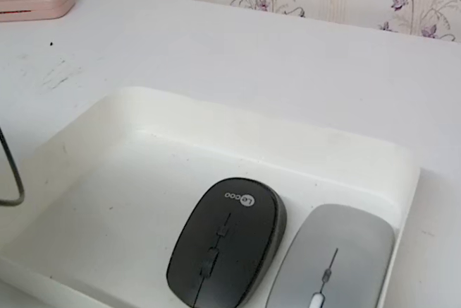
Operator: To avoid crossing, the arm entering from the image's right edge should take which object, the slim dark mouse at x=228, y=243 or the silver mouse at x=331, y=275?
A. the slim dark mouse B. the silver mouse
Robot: B
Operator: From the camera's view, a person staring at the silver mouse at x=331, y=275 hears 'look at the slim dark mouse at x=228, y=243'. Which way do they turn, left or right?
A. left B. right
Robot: A
